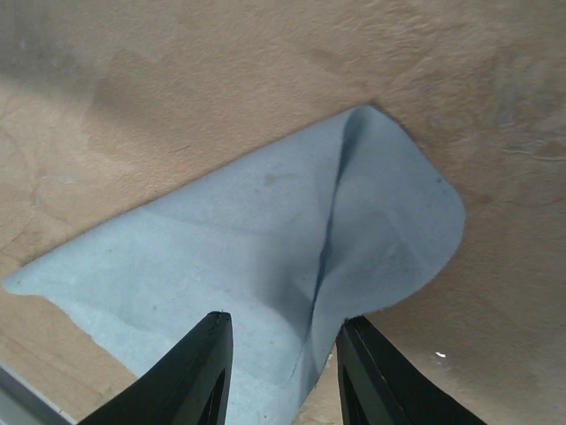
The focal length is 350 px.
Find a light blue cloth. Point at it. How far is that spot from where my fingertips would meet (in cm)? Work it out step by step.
Where the fingertips would meet: at (285, 331), depth ≈ 9.6 cm
Light blue cloth: at (234, 241), depth ≈ 11.1 cm
Forward = object depth − fingertip depth = 11.1 − 9.6 = 1.5 cm
Right of the fingertips ≈ -1.6 cm
Down from the fingertips ≈ -2.4 cm
Distance = √(forward² + right² + down²) = √(1.5² + (-1.6)² + (-2.4)²) = 3.3 cm
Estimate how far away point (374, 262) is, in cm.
9.7
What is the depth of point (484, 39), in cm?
8.0
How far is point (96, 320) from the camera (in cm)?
14.2
